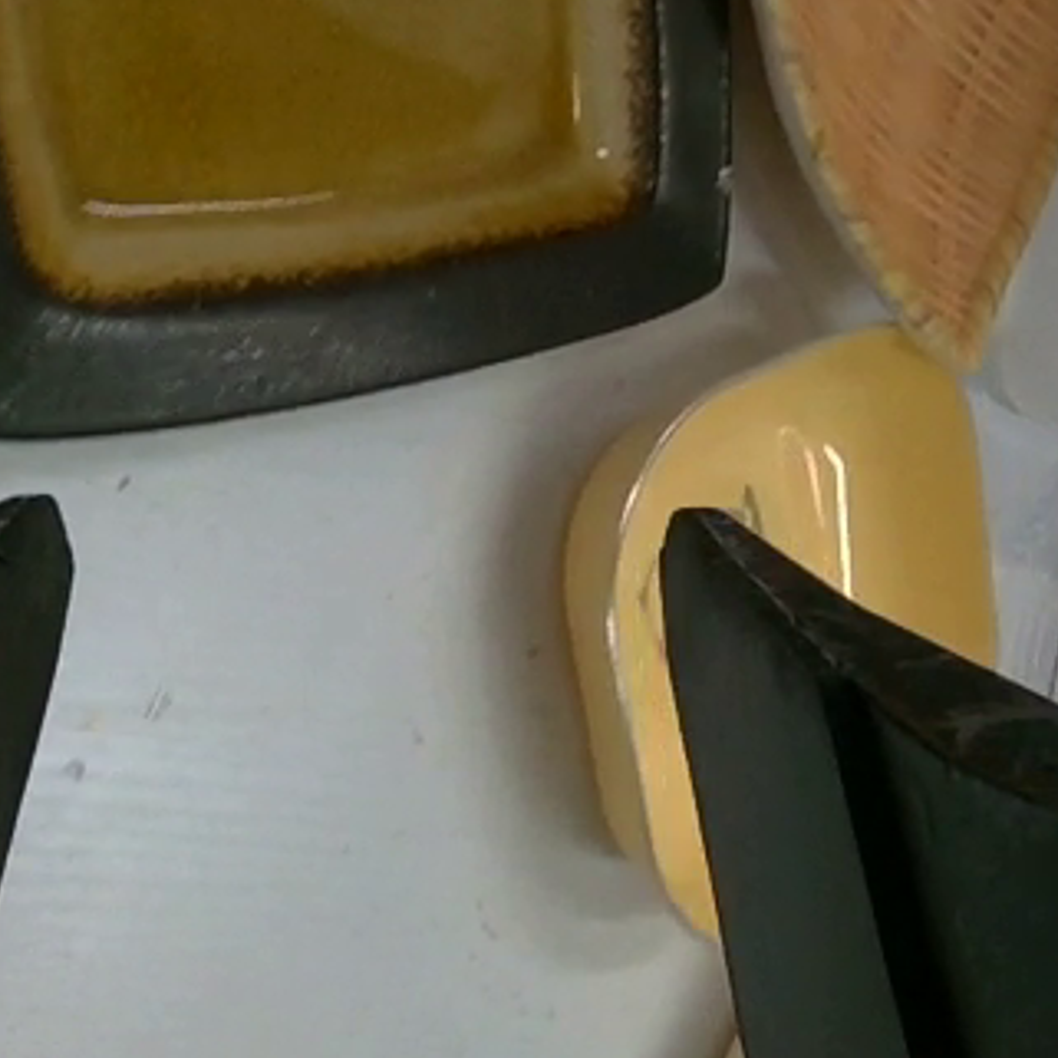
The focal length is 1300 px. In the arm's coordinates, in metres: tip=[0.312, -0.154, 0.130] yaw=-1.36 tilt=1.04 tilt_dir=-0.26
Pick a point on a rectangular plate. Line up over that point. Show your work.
Rectangular plate: at (235, 136)
Going straight down, the gripper lands at: (9, 474)
Gap right in the picture: about 0.040 m
Gap up in the picture: about 0.064 m
Picture right, in the arm's axes = (cos(yaw), sin(yaw)) = (cos(-1.36), sin(-1.36)) = (0.209, -0.978)
Picture up, in the arm's axes = (-sin(yaw), cos(yaw)) = (0.978, 0.209)
Move = gap right * picture right + gap up * picture up = 0.040 * (0.209, -0.978) + 0.064 * (0.978, 0.209) = (0.071, -0.026) m
Goal = tip + move = (0.312, -0.154) + (0.071, -0.026) = (0.383, -0.180) m
Length of the move = sqrt(0.071^2 + (-0.026)^2) = 0.076 m
Lined up before moving (within 0.02 m)? 0.076 >= 0.02, so no
